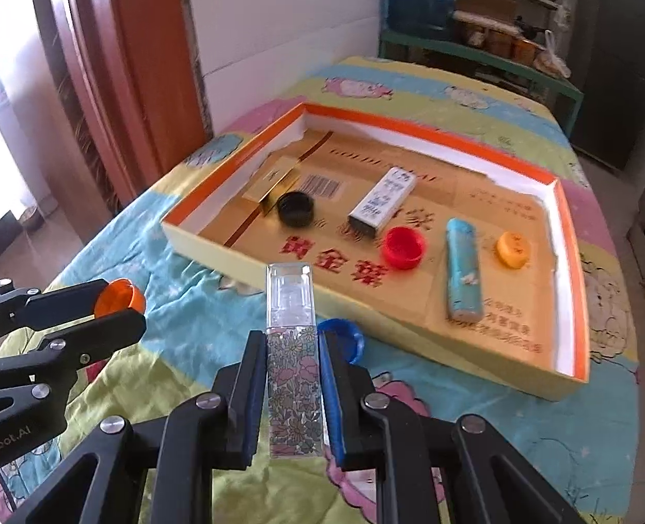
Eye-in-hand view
distance the white box at x=383, y=201 to the point at x=385, y=122 (mm):
126
the blue tube at x=463, y=269 vs the white box at x=383, y=201 farther:
white box
distance from the gold box at x=272, y=184 to the small orange cap at x=513, y=250 (mm):
199
lens-to-small orange cap at x=513, y=250 distance (mm):
215
greater camera distance (the black cap at x=296, y=208, the orange-rimmed cardboard tray at x=215, y=248):
black cap
the gold box at x=272, y=184 z-depth (mm):
247
the red cap at x=404, y=248 distance from lens (mm):
225
estimated 3D distance, the orange-rimmed cardboard tray at x=215, y=248 to the red cap at x=404, y=248 (mm):
131
